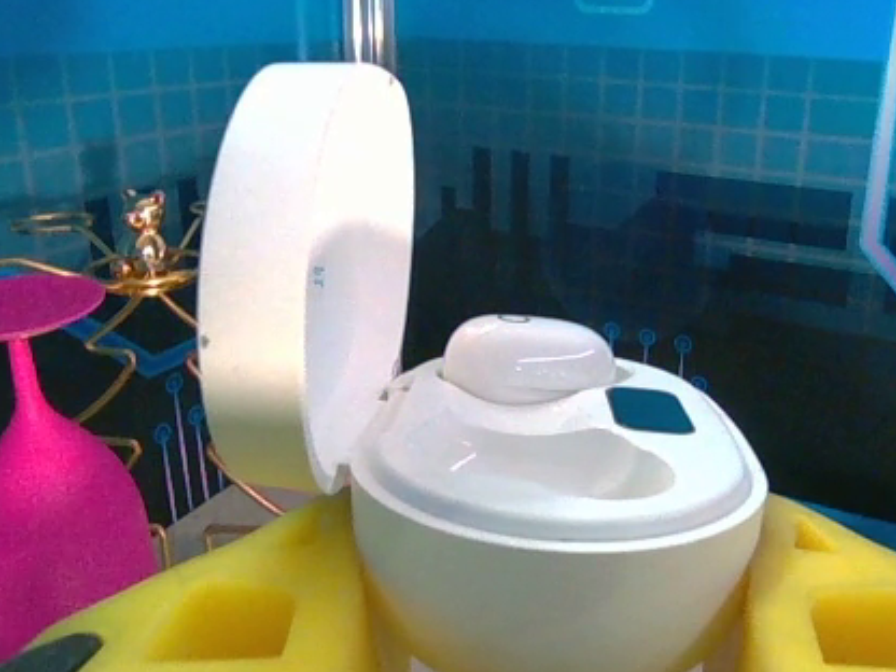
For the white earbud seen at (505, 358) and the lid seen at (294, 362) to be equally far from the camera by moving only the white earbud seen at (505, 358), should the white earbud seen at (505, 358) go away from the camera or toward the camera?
Toward the camera

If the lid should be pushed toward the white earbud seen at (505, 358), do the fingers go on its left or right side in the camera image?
Left

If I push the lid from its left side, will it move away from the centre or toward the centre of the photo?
Toward the centre

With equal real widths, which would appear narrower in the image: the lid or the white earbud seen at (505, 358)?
The white earbud

